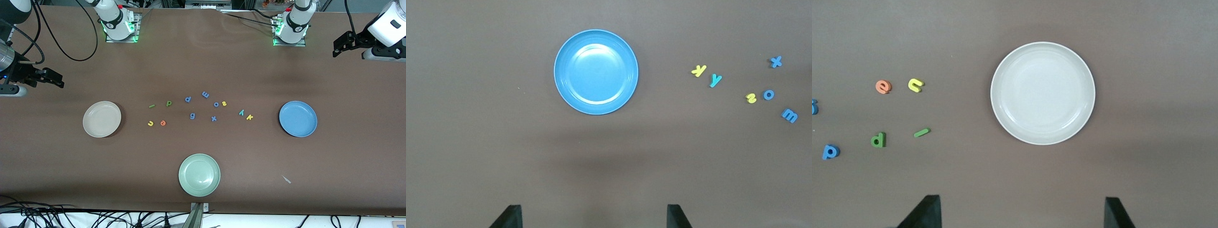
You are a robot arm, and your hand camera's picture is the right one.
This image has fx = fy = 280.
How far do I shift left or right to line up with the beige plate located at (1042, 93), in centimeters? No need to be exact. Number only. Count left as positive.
-1
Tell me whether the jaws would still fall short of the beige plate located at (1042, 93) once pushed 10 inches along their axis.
Yes
